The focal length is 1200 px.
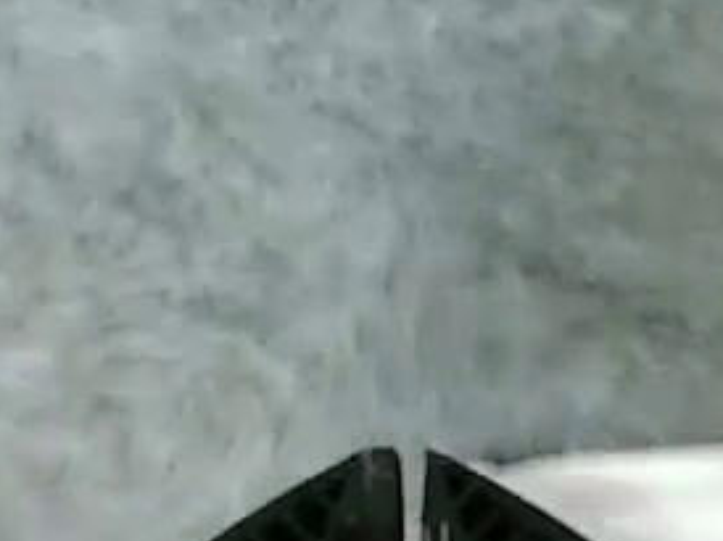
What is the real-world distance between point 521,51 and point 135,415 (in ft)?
0.201

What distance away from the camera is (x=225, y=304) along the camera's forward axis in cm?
13.9

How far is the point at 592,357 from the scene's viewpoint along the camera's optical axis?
0.139 m

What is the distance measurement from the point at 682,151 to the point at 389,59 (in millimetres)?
34

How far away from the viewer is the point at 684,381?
140 millimetres

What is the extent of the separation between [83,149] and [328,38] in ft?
0.098

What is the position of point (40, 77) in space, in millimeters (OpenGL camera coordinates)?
(-35, 21, -133)

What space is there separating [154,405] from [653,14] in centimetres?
7.2

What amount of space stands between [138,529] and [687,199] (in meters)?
0.076

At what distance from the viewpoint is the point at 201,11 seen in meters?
0.131

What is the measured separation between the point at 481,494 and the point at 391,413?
0.069 ft

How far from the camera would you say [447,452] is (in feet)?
0.467

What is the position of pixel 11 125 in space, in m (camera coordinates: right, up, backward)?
(-0.038, 0.016, -0.135)

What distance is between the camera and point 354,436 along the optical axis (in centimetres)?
14.2

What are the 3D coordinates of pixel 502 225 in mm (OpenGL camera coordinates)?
(16, 5, -136)

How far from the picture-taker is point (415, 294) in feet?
0.453

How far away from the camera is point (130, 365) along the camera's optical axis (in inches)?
5.56

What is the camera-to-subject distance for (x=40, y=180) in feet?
0.447
